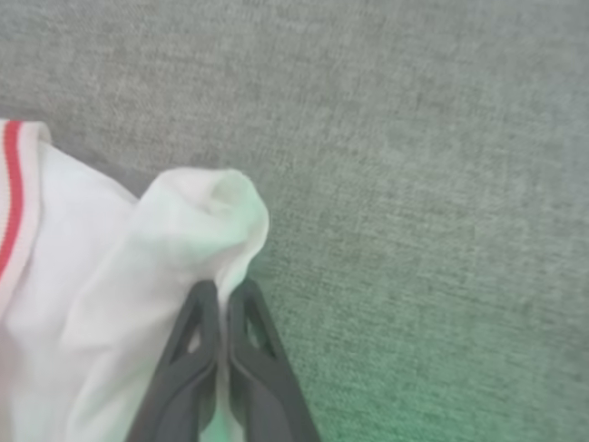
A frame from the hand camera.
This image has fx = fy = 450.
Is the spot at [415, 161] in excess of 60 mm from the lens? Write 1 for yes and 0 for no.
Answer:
1
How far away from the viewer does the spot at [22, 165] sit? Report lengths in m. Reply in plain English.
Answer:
In camera coordinates, the spot at [22, 165] has a depth of 0.090 m.
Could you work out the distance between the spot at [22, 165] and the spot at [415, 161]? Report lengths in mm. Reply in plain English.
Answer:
A straight line from the spot at [22, 165] to the spot at [415, 161] would be 93 mm long.
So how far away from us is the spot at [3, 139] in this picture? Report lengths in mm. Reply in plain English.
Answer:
From the lens, the spot at [3, 139] is about 90 mm away.
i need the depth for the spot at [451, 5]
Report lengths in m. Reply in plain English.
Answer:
The spot at [451, 5] sits 0.127 m from the camera.
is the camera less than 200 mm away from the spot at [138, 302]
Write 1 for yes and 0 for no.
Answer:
1
